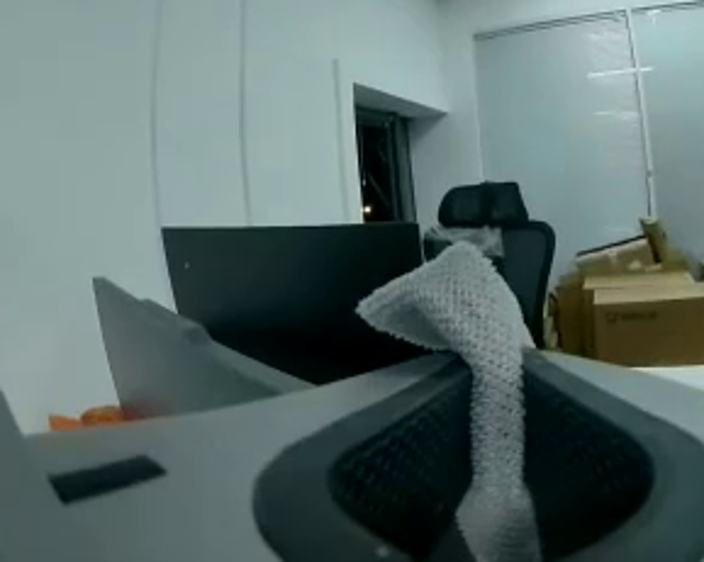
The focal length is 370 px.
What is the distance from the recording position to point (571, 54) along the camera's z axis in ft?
6.179

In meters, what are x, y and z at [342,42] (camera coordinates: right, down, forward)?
(-0.117, -1.119, 1.595)

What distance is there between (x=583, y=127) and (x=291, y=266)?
7.637ft

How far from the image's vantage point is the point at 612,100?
1808 millimetres

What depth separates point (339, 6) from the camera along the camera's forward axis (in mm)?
1541

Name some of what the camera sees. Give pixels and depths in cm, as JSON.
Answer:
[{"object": "cloth", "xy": [488, 431], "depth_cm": 9.7}]

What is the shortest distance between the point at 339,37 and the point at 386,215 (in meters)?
1.330

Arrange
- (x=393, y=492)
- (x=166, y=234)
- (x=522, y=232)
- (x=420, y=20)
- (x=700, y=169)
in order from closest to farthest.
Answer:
(x=393, y=492)
(x=166, y=234)
(x=522, y=232)
(x=700, y=169)
(x=420, y=20)

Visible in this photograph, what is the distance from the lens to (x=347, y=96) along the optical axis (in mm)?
1642

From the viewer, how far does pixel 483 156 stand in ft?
8.209

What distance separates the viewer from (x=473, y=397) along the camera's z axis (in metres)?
0.096

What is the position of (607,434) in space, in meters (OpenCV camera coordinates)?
(0.050, 0.036, 0.067)

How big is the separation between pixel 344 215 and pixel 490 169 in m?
1.367

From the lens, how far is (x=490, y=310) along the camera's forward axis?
0.315 feet

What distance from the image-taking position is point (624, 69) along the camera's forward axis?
168.6 centimetres

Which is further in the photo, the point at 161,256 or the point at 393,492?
the point at 161,256

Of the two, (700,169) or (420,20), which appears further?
(420,20)

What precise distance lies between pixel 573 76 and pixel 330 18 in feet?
5.560
